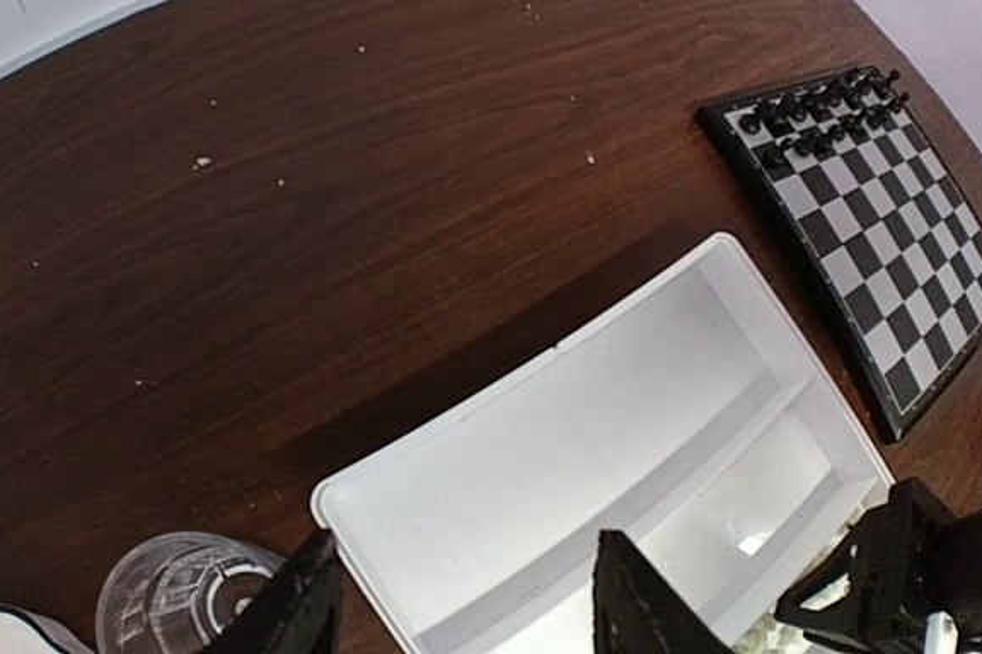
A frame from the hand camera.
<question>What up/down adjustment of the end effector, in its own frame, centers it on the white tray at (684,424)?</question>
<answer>12.3 cm down.</answer>
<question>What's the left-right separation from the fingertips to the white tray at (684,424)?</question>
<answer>12.3 cm to the right.</answer>
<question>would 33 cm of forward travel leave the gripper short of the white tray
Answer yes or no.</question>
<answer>No.</answer>
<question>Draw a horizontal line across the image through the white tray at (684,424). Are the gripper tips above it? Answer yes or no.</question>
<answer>No.</answer>
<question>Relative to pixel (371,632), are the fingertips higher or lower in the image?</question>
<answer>Higher.</answer>
